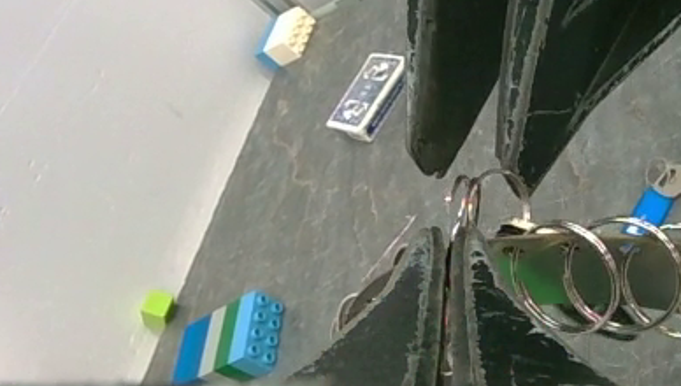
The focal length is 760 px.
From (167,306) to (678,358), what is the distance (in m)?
0.561

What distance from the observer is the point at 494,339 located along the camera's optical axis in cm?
9.0

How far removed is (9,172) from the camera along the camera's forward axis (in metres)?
0.787

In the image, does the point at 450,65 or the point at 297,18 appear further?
the point at 297,18

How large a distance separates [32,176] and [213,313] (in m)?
0.246

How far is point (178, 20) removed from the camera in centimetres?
94.1

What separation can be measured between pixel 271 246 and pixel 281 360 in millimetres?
145

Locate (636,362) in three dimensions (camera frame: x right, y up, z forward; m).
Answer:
(0.164, -0.094, 0.405)

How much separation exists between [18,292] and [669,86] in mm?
616

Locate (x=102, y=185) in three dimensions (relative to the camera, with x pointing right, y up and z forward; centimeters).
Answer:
(-24.4, 1.0, 84.4)

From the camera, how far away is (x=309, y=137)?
2.704ft

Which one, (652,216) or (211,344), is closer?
(652,216)

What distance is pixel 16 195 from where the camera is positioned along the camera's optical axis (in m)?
0.788

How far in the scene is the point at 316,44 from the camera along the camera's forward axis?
37.19 inches

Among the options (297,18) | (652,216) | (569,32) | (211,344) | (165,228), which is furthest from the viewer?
(297,18)

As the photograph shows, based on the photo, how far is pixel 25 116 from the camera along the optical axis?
31.74 inches

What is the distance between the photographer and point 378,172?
693 millimetres

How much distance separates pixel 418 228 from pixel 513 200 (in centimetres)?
9.2

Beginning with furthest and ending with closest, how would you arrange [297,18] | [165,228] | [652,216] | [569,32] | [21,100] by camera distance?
[297,18] > [165,228] > [21,100] > [652,216] > [569,32]

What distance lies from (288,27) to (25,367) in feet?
1.567

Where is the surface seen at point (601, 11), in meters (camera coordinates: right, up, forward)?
(0.058, 0.041, 0.162)

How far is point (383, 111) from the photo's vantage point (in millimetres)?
730

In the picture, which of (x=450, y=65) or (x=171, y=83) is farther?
(x=171, y=83)
